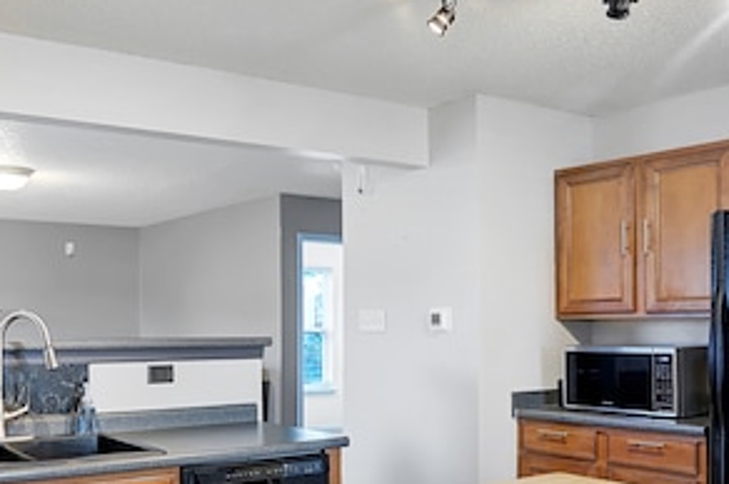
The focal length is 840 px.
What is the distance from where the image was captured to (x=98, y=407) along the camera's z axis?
292 cm

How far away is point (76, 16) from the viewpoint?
2.73 metres

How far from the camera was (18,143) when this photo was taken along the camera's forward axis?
444cm

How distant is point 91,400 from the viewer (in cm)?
290

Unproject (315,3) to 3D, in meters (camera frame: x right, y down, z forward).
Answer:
(-0.17, -0.75, 2.80)

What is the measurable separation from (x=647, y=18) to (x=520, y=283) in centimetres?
133

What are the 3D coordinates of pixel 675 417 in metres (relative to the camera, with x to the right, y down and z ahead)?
(1.20, 0.71, 3.48)

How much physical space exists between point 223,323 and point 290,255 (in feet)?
3.09

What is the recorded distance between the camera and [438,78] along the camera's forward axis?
12.1 feet

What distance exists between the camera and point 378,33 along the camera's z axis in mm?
3109

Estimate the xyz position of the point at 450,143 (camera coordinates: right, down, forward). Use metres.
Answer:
(0.37, -0.44, 4.06)

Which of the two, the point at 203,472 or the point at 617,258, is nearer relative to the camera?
the point at 203,472

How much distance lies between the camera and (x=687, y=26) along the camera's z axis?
10.7ft

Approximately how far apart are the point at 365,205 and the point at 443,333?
84 centimetres

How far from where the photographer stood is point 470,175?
13.0 ft

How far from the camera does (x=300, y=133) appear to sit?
3.63 meters

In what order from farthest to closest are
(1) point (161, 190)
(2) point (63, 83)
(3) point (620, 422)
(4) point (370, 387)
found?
1. (1) point (161, 190)
2. (4) point (370, 387)
3. (3) point (620, 422)
4. (2) point (63, 83)

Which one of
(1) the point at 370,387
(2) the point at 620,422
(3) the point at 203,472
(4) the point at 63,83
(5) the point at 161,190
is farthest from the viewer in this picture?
(5) the point at 161,190

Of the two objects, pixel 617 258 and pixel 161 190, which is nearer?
pixel 617 258

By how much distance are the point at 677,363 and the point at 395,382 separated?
129 cm

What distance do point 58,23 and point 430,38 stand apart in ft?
4.30

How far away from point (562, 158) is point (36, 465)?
3.00 metres

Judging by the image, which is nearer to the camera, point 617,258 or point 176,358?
point 176,358
